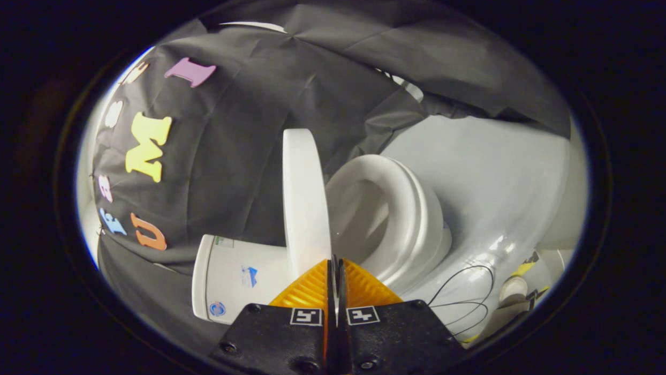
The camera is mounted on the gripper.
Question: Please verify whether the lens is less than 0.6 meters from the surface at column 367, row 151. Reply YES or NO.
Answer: NO

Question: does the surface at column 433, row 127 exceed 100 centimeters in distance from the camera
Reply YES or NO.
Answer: NO

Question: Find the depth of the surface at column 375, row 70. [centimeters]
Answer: about 63.7 centimeters

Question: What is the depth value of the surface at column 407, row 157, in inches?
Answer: about 29.2 inches

